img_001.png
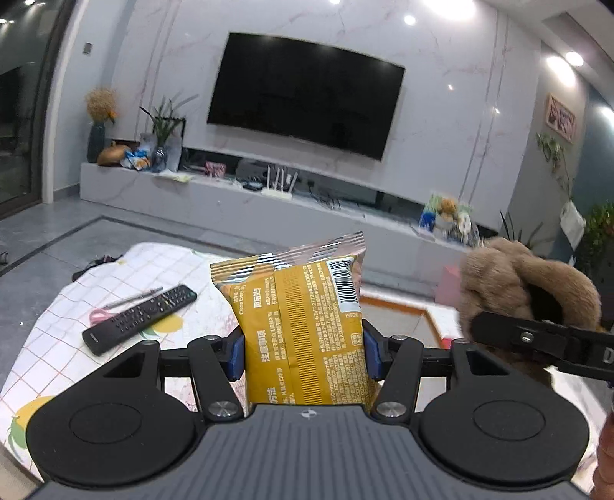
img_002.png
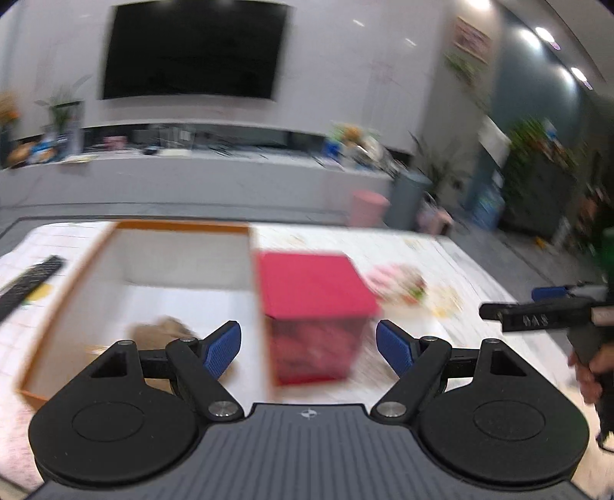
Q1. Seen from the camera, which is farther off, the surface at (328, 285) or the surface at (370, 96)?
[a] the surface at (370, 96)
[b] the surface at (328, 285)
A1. a

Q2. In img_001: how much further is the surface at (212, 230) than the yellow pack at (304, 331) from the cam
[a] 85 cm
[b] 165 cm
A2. b

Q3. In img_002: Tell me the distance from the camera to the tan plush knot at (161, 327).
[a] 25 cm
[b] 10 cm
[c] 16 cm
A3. a

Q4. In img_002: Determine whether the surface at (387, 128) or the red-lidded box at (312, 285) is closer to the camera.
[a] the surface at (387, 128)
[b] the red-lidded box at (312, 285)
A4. b

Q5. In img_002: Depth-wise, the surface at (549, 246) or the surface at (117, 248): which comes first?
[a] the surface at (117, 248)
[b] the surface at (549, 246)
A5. a

